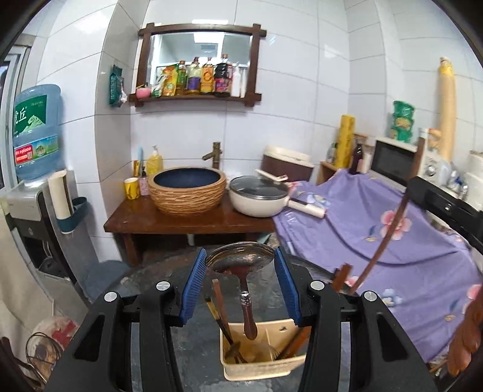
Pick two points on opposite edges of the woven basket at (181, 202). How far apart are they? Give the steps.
Actual size: about 33.8 cm
Edges: (151, 198), (225, 186)
Apparent size = sqrt((225 - 151)^2 + (198 - 186)^2) = 75 px
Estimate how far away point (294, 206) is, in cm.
80.1
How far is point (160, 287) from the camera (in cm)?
7.1
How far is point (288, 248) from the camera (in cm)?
79.9
